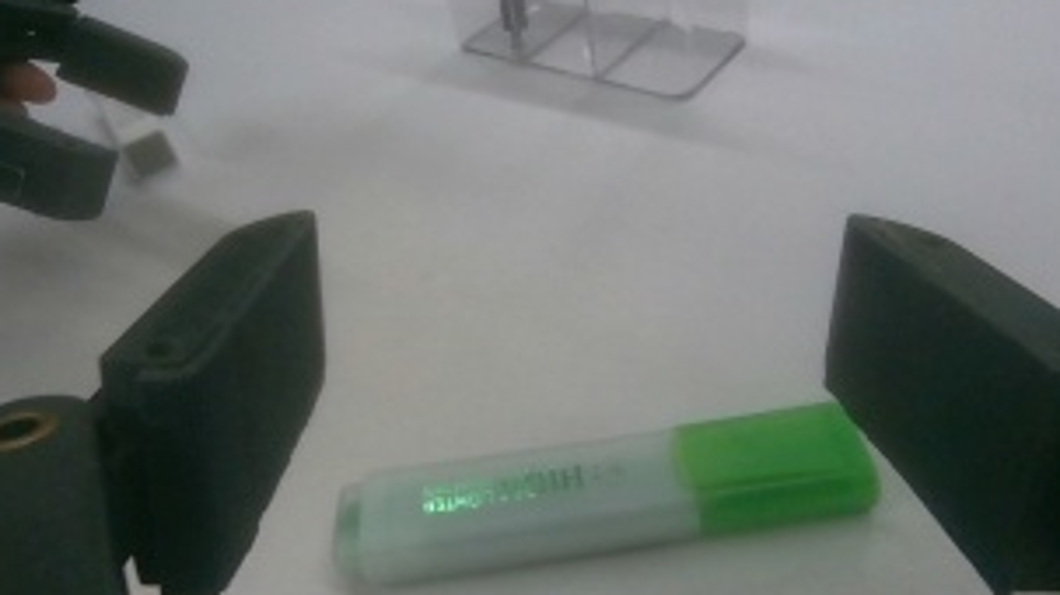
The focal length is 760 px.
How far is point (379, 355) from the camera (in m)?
0.230
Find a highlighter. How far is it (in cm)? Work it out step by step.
Position in the image: (767, 470)
Endpoints: (593, 442), (611, 552)
Apparent span = sqrt((611 - 593)**2 + (552 - 442)**2) = 111 px
Real span ~ 2.4 cm
Distance = focal length * real span / apparent span = 760 * 2.4 / 111 = 16.4 cm
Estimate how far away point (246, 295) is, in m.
0.075
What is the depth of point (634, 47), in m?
0.305
